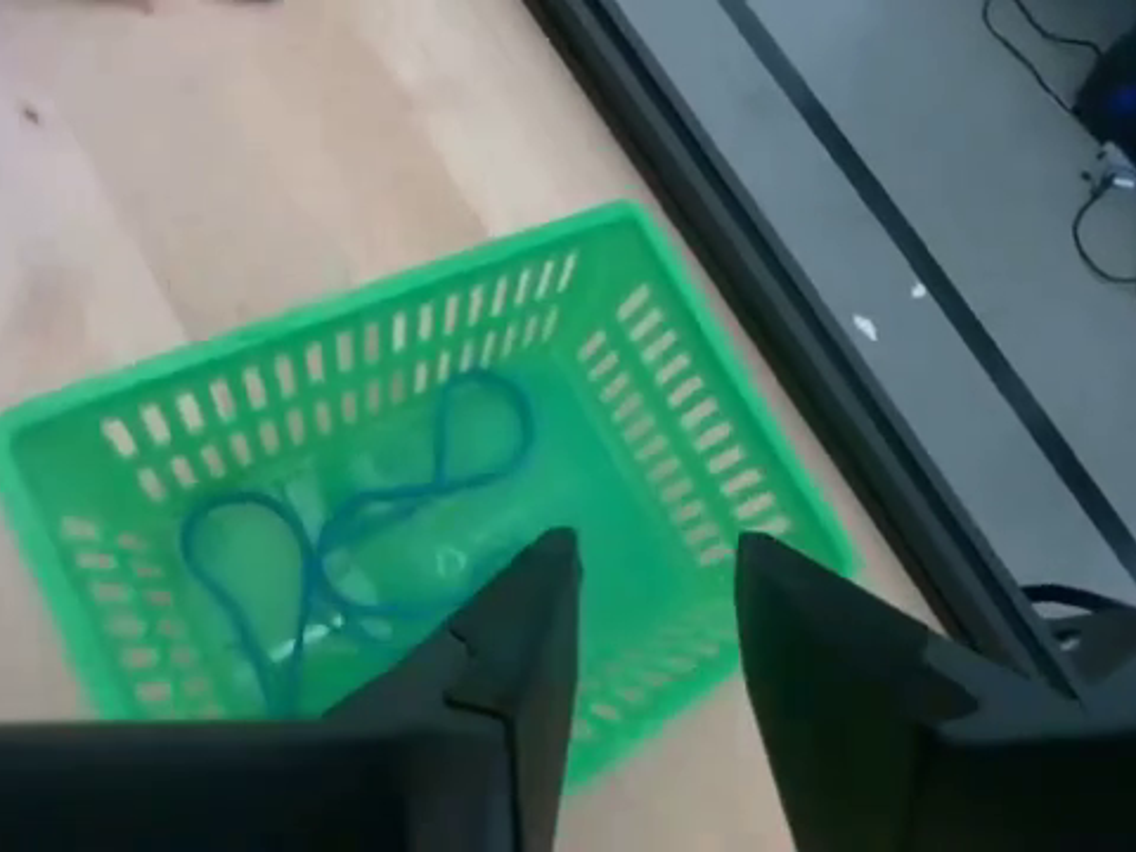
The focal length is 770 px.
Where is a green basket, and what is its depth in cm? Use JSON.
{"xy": [424, 476], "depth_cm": 21.4}
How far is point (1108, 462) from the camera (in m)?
1.524
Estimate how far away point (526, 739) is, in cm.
6.3
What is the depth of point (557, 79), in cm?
28.1
